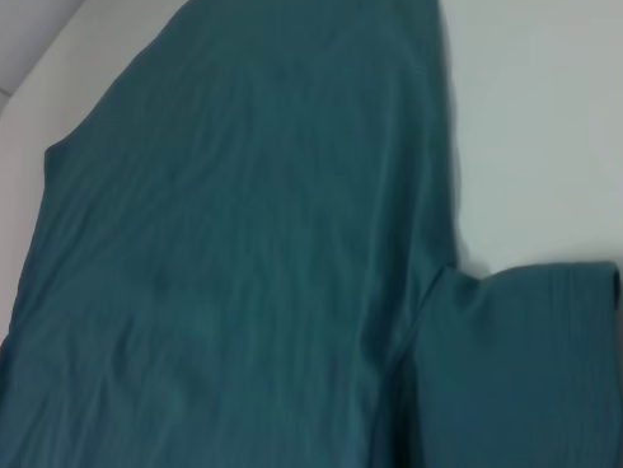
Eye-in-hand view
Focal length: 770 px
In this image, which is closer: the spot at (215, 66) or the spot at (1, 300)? spot at (215, 66)
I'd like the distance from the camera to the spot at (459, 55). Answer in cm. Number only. 36.7
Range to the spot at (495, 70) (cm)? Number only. 34.1
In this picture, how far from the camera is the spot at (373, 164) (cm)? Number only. 38.1
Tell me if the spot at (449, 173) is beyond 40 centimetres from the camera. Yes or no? no
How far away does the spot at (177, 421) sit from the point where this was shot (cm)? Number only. 42.4
